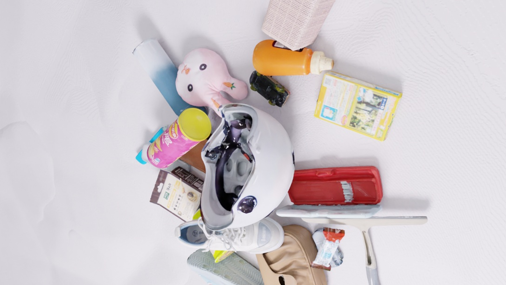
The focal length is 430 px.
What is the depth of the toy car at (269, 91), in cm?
85.2
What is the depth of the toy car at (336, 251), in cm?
92.2
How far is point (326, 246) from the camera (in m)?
0.853
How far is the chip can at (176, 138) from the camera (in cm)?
94.6
